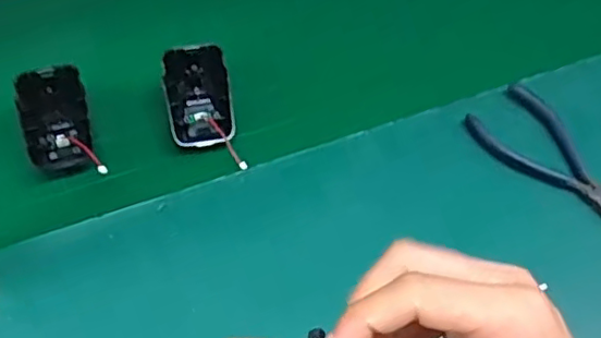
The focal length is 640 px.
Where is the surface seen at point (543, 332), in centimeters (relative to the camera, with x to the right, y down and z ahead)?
(8.7, 5.9, 23.1)

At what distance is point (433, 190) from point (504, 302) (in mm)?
214

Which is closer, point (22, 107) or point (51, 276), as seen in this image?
point (51, 276)

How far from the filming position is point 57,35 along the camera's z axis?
2.786 ft

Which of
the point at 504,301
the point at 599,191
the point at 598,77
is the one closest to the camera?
the point at 504,301

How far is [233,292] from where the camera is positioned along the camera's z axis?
40.6cm

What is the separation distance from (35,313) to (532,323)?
0.280 m

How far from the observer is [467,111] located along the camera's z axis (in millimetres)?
458

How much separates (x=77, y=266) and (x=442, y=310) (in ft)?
0.794

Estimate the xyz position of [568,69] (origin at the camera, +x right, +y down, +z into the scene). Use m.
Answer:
(0.193, -0.070, 0.486)

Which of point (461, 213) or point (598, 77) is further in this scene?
point (598, 77)

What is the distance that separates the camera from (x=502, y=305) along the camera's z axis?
9.17 inches

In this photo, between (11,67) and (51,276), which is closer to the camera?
(51,276)

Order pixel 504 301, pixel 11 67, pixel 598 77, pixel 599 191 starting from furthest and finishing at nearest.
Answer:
pixel 11 67
pixel 598 77
pixel 599 191
pixel 504 301

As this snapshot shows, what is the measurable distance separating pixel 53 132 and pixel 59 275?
106 millimetres

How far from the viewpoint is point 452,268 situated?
25.6cm

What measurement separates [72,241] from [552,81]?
0.351 m

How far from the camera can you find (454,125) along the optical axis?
0.455 metres

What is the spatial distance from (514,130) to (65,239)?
30.8 centimetres

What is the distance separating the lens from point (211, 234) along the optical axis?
411mm

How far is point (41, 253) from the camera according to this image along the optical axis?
0.382 m

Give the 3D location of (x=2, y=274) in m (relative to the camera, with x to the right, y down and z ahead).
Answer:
(-0.181, 0.064, 0.374)

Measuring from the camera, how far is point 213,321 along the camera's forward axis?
396 millimetres
